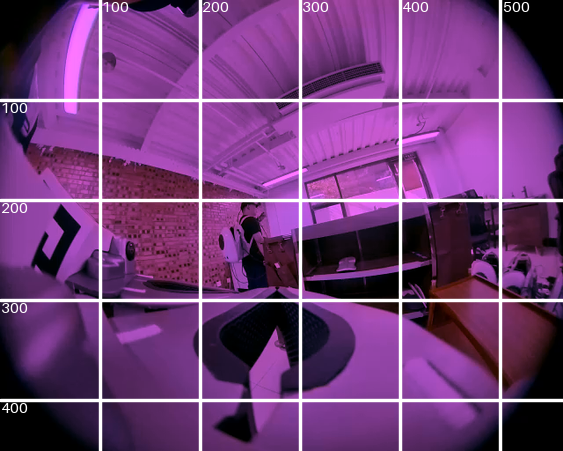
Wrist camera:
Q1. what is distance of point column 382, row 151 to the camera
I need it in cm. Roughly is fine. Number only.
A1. 269

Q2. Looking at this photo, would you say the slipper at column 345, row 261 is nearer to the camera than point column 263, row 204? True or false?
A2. True.

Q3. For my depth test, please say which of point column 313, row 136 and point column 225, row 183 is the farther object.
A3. point column 225, row 183

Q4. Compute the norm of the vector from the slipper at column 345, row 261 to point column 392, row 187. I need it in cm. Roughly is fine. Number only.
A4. 358

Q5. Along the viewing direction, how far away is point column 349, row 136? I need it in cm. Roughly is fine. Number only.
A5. 244

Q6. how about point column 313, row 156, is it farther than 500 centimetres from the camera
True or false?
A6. False.

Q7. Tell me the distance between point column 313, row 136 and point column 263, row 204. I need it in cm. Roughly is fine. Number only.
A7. 257

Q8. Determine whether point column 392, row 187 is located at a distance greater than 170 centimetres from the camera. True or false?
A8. True.

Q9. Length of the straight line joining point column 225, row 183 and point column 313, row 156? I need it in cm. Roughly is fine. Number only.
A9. 227

